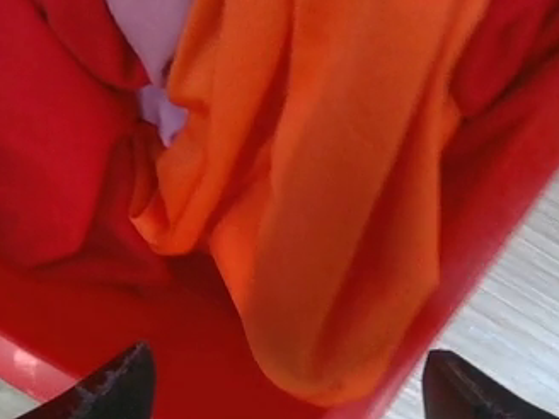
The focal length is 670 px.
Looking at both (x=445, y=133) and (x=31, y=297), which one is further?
(x=31, y=297)

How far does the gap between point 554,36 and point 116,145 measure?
0.114 metres

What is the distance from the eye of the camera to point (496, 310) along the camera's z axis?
235 millimetres

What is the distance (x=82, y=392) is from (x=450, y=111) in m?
0.097

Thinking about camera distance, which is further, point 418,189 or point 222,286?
point 222,286

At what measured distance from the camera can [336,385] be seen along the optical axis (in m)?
0.153

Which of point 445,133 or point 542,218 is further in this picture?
point 542,218

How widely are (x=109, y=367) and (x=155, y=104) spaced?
3.42 inches

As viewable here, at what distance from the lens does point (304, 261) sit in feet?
0.465

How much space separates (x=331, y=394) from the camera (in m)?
0.156

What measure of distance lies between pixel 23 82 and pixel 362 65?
94 mm

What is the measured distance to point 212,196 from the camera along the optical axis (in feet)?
0.548

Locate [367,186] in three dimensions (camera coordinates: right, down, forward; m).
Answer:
(0.017, -0.004, 0.129)

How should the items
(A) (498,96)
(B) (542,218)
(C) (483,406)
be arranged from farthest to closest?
(B) (542,218) > (A) (498,96) > (C) (483,406)

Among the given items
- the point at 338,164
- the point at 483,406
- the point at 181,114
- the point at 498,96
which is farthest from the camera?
the point at 181,114

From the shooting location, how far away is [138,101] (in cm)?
19.4

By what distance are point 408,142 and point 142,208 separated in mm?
96

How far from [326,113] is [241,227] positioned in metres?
0.063

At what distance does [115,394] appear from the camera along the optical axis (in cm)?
11.7

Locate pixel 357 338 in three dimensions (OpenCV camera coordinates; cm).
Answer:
(1.7, 2.9, 14.7)

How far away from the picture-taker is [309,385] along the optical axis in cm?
15.5

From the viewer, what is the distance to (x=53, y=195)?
189mm

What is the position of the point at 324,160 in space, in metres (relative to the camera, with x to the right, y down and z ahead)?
(0.009, -0.009, 0.129)
